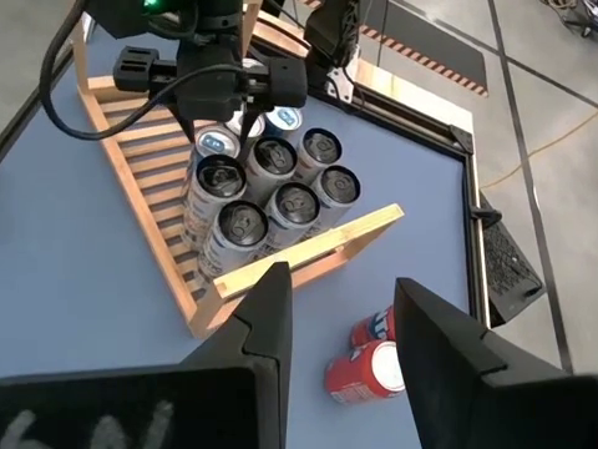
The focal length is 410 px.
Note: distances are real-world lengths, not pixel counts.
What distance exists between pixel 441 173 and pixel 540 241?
1.769 metres

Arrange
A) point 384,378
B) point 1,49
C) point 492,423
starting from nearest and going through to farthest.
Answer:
point 492,423 → point 384,378 → point 1,49

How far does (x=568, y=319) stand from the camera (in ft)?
6.507

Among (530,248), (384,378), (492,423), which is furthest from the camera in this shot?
(530,248)

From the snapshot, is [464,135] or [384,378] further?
[464,135]

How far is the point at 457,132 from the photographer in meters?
0.881

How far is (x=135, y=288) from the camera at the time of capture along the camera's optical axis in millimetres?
502

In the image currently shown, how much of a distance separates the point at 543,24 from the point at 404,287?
4802mm

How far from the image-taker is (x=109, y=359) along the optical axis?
1.490 ft

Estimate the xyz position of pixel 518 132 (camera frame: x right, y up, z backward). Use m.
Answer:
(1.527, 0.636, -2.681)

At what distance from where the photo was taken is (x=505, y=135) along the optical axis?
8.533 ft

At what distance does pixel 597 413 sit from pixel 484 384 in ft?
0.071

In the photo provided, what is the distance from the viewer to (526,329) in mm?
1848

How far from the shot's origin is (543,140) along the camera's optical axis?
2760 millimetres

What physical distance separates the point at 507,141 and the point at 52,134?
268.9 centimetres

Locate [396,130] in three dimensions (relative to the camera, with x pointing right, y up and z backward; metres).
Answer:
(0.205, 0.196, -0.825)

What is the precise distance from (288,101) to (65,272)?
326 mm

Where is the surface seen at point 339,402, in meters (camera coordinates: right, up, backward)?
(0.054, -0.232, -0.522)

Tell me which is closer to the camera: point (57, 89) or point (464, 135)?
point (57, 89)

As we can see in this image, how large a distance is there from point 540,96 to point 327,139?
10.792 ft

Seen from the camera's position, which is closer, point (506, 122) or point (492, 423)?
point (492, 423)

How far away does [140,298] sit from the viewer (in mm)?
498

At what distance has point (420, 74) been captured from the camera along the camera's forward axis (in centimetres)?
257.7
